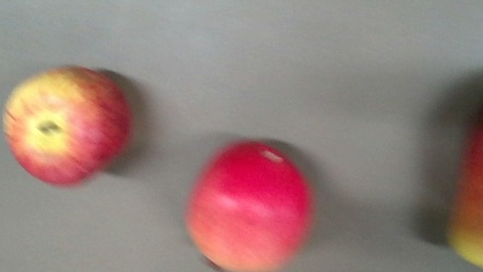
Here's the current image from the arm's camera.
How wide does the hand have to open to take the apple seen at (66, 117)? Use a full sentence.
Answer:
From the image, the width of the apple seen at (66, 117) is estimated at 7.4 centimeters.
Give me the range from the camera to the apple seen at (66, 117). Use a full sentence.
Answer:
The distance between the lens and the apple seen at (66, 117) is 27.6 centimeters.
